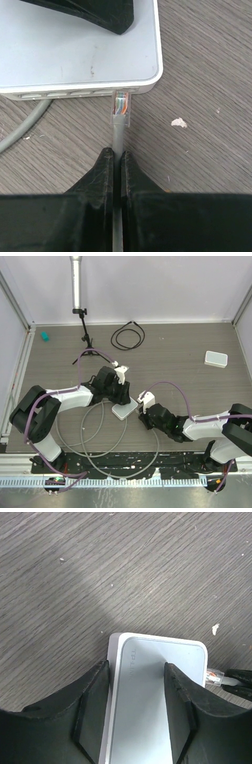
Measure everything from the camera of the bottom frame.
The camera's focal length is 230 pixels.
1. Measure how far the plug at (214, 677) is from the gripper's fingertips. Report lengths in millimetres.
Estimated at 75 mm.
